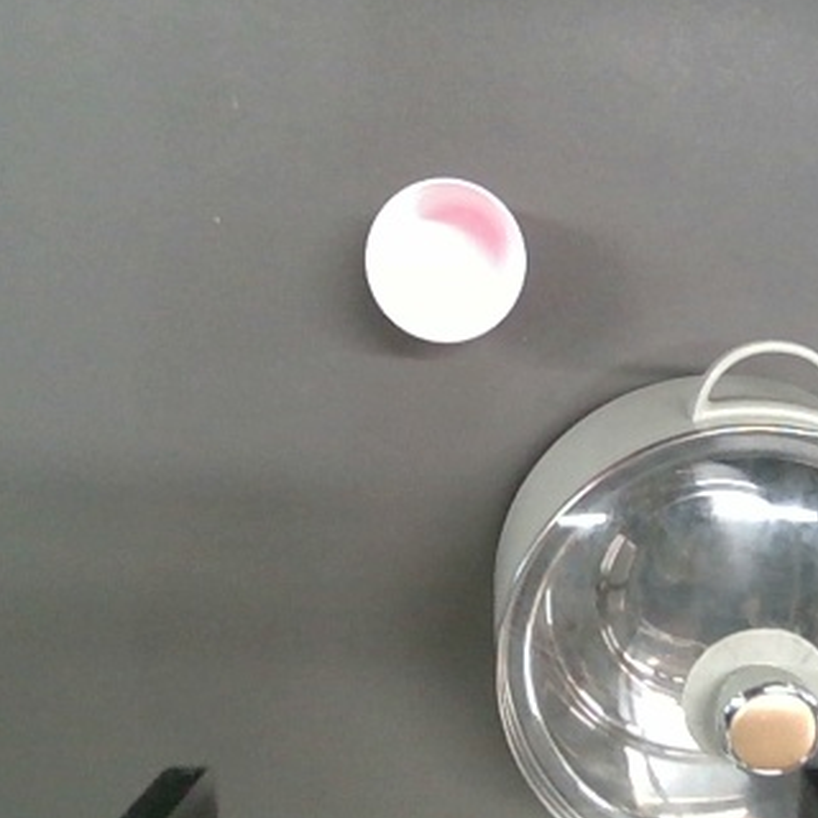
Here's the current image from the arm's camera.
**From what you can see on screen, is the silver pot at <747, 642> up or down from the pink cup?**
down

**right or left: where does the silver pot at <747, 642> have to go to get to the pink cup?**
left

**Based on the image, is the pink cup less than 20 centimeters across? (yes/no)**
yes

